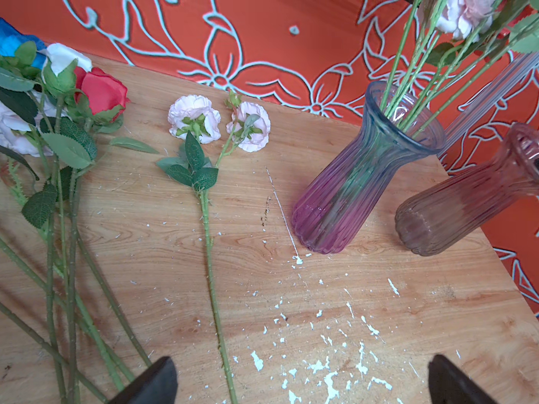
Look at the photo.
Is the purple vase at 349,191 further left than the gripper is? Reply YES or NO. Answer: NO.
How far should I advance the hand so its fingertips are level with the purple vase at 349,191? Answer: 24.5 cm.
